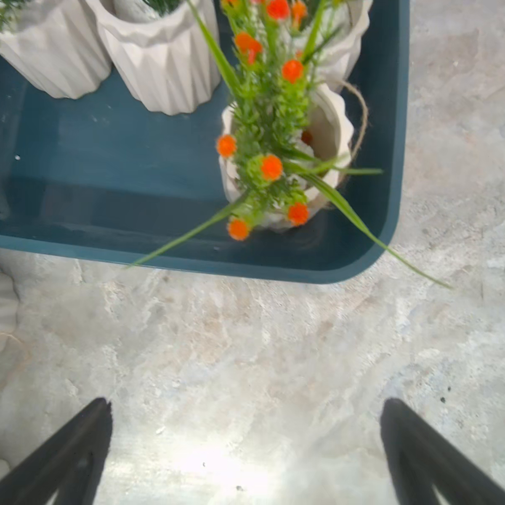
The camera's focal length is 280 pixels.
- am I lined up on the pot at (x=330, y=127) to within 1.5 inches
(Y/N)
- N.
- Sideways adjustment for the potted gypsophila at (x=41, y=34)? No need to be exact. Don't use digits.
- Six inches to the left.
- How far is it, along the gripper's heading, from the fingertips to the pot at (x=330, y=127)? No need to be exact. Don't use digits.
- Six inches.
- Find the distance between the potted gypsophila at (x=41, y=34) and the camera. No need to be exact. Don't use digits.
- Eight inches.
